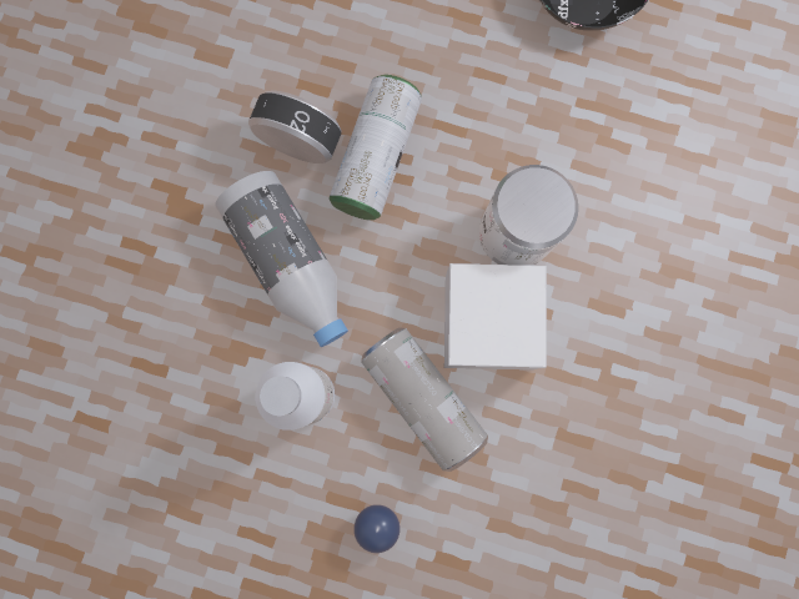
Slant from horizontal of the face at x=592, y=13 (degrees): 0
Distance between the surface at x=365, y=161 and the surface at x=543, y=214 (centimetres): 17.7
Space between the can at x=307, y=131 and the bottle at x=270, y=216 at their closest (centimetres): 2.9
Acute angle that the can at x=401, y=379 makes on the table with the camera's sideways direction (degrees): 53
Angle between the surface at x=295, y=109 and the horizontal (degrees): 7
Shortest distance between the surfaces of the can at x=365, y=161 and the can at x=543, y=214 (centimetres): 9.4
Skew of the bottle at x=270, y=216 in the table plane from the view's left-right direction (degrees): 59
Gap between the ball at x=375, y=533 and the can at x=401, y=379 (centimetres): 5.9
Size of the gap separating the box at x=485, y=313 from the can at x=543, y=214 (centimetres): 0.7
